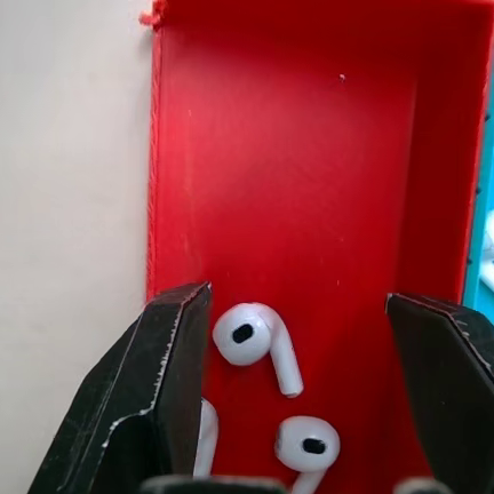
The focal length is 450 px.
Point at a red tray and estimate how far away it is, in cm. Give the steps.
Location: (318, 122)
Edges: (148, 252), (466, 259)
Apparent size = √((466 - 148)² + (259 - 252)²) = 318 px
Real size ≈ 7.9 cm
Distance from the camera = focal length · real size / apparent size = 450 · 7.9 / 318 = 11.2 cm
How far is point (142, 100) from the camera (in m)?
0.118
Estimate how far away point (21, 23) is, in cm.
11.3
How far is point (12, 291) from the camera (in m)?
0.120
